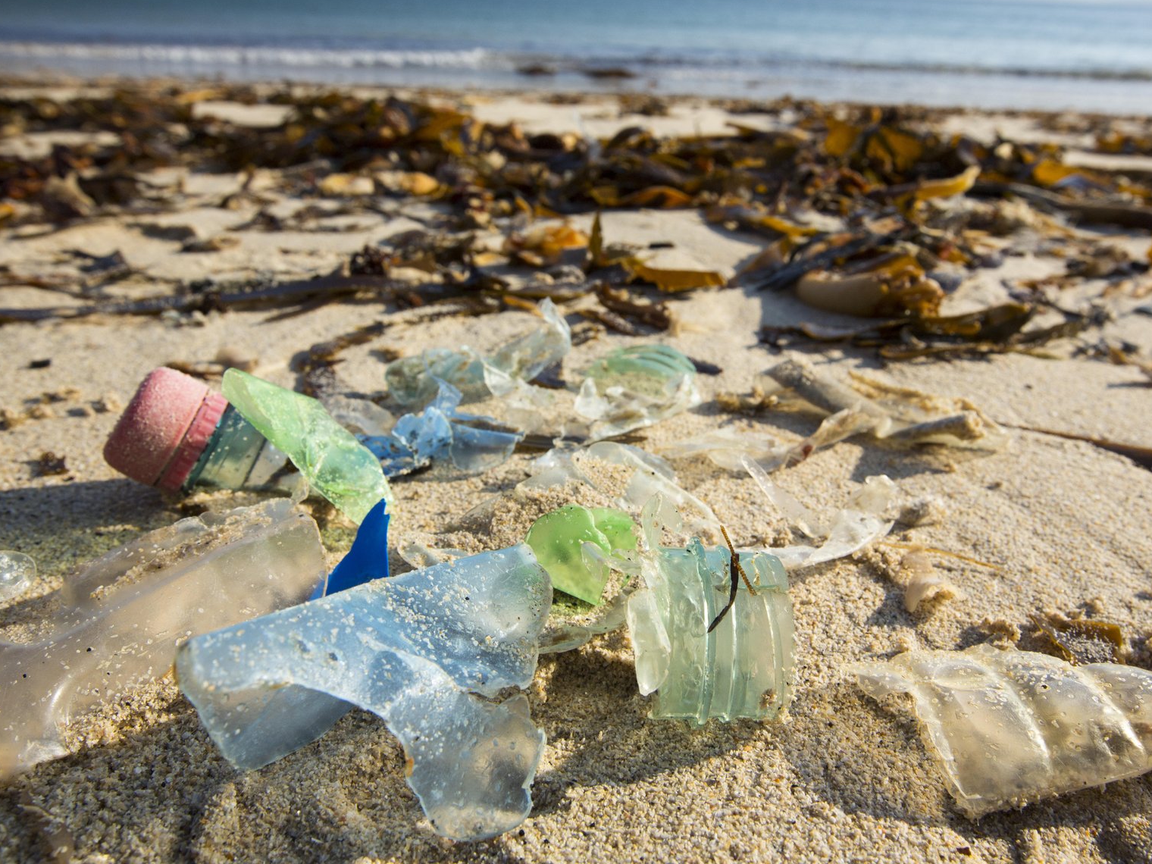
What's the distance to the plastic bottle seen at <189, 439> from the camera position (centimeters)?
It's 30 centimeters away.
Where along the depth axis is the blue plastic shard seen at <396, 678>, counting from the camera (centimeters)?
About 21 centimeters from the camera.
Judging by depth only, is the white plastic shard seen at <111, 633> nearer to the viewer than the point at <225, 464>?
Yes
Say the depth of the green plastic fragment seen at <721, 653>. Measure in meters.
0.25 meters.
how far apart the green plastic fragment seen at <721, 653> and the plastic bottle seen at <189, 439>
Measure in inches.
I'd say 7 inches.
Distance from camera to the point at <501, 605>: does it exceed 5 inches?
Yes
